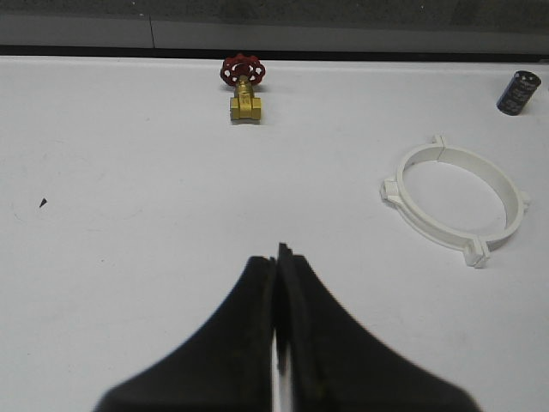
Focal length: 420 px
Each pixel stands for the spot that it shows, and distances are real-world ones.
The distance of the point at (147,271) from the point at (253,382) is about 30.3 centimeters.
The point at (66,263) is at a depth of 34.6 centimeters.
The distance from the camera to the point at (253,382) is 6.3 centimeters.
The camera sees the point at (55,100) at a depth of 47.1 centimeters.
The camera is separated from the point at (283,136) by 46.2 centimeters.
In the real scene, the point at (55,100) and the point at (283,136) are separated by 25.7 centimeters, point to point.
